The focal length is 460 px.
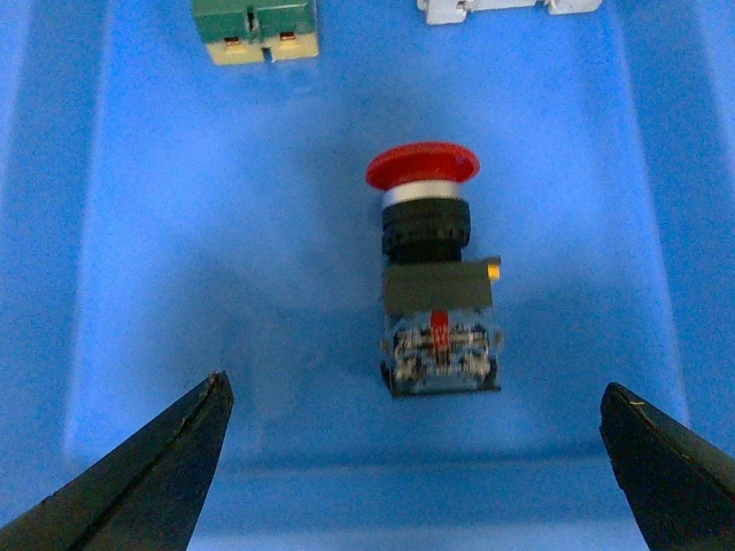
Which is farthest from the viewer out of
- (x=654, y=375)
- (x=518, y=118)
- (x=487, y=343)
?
(x=518, y=118)

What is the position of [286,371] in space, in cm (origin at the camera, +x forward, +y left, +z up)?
(15.9, 2.8, -3.1)

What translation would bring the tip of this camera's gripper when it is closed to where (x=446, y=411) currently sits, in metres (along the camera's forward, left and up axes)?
(0.051, -0.017, -0.022)

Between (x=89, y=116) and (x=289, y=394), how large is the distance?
13.4 centimetres

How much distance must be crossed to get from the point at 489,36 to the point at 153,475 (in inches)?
7.58

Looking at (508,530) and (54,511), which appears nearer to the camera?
(54,511)

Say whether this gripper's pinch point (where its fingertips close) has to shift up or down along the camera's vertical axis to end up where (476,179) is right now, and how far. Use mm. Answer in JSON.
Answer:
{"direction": "up", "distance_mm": 60}

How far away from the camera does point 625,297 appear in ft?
0.531

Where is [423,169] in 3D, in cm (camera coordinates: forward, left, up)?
(14.1, -1.7, 3.5)

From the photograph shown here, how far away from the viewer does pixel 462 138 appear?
0.176 m

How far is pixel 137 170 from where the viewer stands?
0.179m

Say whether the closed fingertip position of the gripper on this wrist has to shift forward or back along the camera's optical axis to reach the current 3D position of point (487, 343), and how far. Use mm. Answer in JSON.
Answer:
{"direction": "forward", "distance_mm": 27}

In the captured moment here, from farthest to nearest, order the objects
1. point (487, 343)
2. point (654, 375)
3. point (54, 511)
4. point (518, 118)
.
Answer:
1. point (518, 118)
2. point (654, 375)
3. point (487, 343)
4. point (54, 511)

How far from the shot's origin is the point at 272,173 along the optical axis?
0.176m

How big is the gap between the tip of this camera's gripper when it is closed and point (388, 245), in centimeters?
5.2

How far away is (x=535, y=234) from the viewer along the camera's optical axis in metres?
0.167

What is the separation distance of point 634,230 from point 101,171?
0.204 m

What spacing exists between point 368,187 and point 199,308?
0.250 feet

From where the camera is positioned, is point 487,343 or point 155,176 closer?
point 487,343

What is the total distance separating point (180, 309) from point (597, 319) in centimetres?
14.9

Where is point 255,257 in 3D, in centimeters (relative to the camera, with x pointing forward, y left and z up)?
(16.9, 4.1, 0.9)

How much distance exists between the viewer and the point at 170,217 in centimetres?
17.4

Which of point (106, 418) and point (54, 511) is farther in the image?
point (106, 418)

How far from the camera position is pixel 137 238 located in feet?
0.567

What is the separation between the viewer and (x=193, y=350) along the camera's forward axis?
0.532ft

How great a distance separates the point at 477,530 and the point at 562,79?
0.166 meters

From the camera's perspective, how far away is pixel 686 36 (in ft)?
0.502
